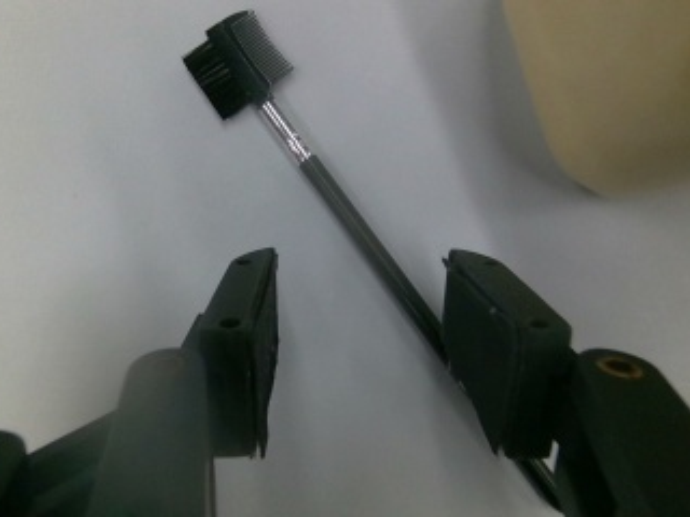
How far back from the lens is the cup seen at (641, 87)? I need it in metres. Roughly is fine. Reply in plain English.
The cup seen at (641, 87) appears at a camera distance of 0.08 m.
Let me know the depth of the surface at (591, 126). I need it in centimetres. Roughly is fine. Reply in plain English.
From the viewpoint of this photo, the surface at (591, 126) is 10 cm away.
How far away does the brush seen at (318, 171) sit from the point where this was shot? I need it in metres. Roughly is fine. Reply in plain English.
The brush seen at (318, 171) is at a depth of 0.13 m.
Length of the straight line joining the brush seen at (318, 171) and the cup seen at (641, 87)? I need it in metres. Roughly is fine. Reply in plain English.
A string stretched from the brush seen at (318, 171) to the cup seen at (641, 87) would measure 0.08 m.
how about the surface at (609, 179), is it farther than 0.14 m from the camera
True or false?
false
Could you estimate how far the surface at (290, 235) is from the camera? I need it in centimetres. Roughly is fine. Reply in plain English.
The distance between the lens and the surface at (290, 235) is 13 cm.
